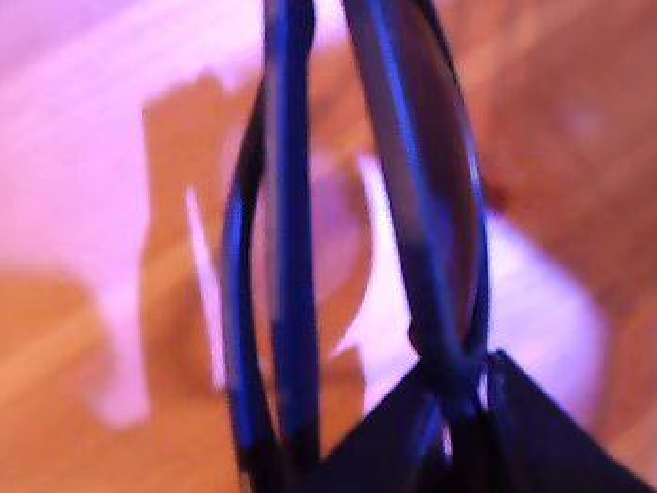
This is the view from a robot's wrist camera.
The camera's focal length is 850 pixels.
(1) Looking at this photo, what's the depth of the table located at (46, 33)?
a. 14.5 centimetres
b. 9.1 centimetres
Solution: a. 14.5 centimetres
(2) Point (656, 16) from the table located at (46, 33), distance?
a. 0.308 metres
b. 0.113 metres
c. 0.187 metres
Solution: b. 0.113 metres
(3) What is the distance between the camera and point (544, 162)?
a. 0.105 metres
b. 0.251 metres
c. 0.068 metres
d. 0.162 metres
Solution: d. 0.162 metres
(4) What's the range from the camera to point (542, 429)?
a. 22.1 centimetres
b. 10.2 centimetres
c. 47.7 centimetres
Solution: b. 10.2 centimetres
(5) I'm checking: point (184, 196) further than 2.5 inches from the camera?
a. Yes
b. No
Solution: a. Yes
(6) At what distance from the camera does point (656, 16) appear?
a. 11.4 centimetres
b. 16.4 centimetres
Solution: b. 16.4 centimetres
